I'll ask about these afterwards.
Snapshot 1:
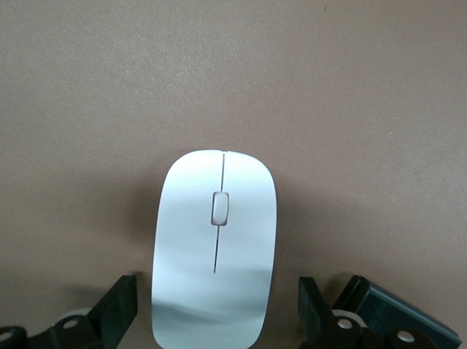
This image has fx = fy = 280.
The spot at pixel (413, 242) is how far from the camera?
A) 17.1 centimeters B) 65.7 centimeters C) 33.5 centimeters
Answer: A)
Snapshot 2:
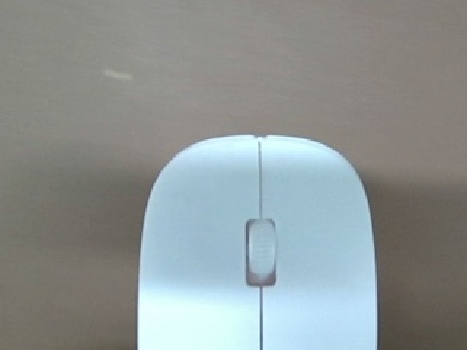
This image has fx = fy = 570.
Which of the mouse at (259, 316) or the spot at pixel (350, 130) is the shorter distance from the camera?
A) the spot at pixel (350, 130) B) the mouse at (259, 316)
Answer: B)
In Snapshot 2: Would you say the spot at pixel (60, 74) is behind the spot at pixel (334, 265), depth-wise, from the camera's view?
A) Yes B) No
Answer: A)
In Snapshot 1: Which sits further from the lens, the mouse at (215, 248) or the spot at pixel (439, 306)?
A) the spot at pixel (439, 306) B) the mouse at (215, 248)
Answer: A)
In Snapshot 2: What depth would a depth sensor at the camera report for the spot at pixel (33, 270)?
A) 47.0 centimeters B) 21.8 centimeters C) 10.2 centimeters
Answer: B)
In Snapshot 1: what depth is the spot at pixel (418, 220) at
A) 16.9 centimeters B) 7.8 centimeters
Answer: A)
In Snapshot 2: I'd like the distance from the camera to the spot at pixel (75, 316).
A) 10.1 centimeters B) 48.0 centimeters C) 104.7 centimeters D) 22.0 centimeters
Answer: D)
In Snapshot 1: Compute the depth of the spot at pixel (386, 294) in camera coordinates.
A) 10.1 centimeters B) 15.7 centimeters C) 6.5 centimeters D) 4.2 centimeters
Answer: B)
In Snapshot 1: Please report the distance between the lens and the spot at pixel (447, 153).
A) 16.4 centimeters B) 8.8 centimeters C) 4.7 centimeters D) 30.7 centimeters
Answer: A)
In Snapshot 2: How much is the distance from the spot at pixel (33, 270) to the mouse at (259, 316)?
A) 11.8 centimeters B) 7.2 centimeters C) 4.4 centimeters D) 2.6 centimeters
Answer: A)
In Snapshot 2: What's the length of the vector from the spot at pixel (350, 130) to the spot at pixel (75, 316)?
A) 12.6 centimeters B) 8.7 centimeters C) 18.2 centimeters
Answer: A)
